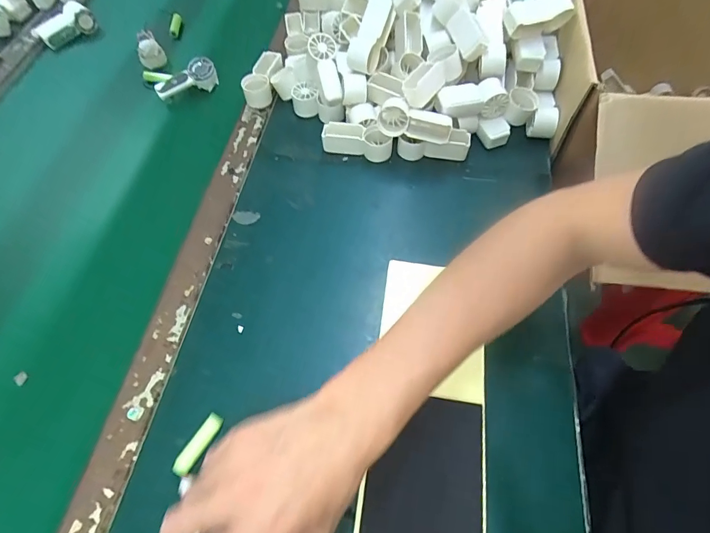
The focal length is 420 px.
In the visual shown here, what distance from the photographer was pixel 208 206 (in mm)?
528

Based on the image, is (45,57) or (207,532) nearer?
(207,532)

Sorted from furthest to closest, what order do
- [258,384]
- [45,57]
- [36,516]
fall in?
[45,57], [36,516], [258,384]

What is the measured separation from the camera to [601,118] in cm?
46.5

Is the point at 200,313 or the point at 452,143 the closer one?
the point at 200,313

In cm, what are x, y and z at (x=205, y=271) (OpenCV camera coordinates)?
(-17.4, 0.5, 49.2)

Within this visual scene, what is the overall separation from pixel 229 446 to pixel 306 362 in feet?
0.48

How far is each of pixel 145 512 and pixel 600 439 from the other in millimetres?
435

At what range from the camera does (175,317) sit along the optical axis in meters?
0.46

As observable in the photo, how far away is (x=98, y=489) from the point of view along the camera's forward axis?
37.6cm

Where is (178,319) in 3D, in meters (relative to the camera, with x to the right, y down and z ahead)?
(-0.190, 0.057, 0.456)

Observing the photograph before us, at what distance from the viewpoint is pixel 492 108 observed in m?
0.54

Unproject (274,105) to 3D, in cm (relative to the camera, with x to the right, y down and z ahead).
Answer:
(-11.9, -23.7, 62.5)

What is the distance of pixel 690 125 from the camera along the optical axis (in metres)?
0.45

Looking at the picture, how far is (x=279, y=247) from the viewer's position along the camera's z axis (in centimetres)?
50.0

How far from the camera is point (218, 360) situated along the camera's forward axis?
1.422 feet

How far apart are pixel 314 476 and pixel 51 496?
1.464 ft

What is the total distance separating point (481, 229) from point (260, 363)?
307mm

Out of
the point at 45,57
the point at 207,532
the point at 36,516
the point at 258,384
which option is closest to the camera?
the point at 207,532

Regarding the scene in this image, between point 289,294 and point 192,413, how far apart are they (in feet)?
0.50

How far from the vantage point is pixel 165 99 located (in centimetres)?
65.2

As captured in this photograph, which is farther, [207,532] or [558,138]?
[558,138]

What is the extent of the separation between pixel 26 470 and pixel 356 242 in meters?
0.48
